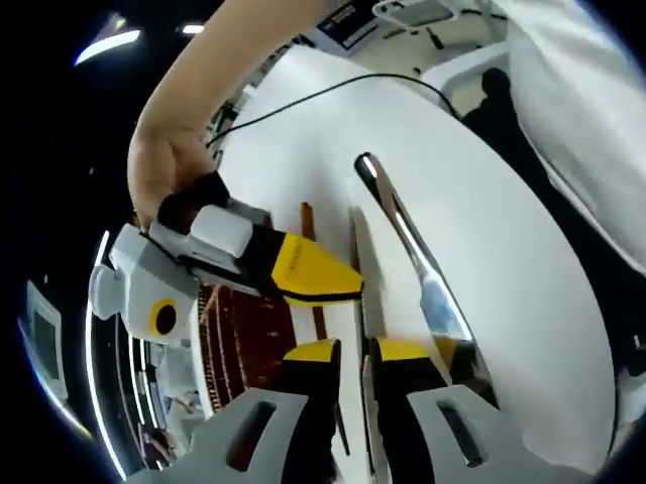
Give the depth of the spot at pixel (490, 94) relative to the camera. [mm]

It's 198mm away.

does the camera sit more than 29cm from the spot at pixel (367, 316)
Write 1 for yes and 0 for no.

0

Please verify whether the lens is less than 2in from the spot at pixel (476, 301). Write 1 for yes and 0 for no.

0

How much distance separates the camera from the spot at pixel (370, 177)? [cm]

The spot at pixel (370, 177) sits about 15.3cm away.

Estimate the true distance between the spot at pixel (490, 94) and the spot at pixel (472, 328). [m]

Estimated: 0.326m.

